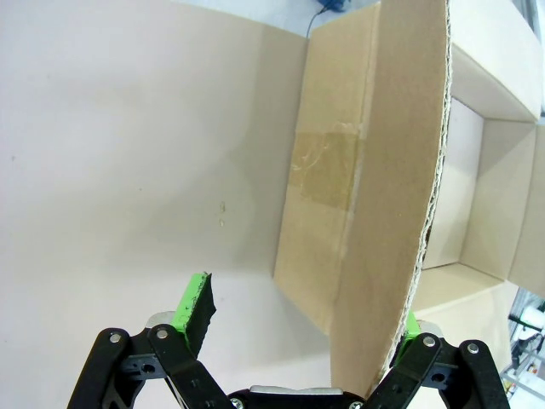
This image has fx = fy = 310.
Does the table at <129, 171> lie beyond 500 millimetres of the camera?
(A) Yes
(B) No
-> (B) No
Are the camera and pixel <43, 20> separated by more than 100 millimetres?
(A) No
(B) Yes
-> (B) Yes
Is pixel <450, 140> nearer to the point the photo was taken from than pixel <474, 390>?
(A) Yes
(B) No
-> (B) No
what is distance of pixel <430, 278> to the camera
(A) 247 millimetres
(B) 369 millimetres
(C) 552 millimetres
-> (B) 369 millimetres
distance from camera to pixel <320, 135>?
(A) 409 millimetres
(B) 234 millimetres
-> (B) 234 millimetres
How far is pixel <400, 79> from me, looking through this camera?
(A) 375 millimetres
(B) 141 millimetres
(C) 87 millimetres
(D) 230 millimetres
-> (B) 141 millimetres
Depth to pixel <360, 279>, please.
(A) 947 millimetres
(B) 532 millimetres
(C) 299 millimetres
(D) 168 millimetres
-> (D) 168 millimetres
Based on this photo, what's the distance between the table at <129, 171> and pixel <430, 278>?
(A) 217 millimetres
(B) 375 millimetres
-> (B) 375 millimetres
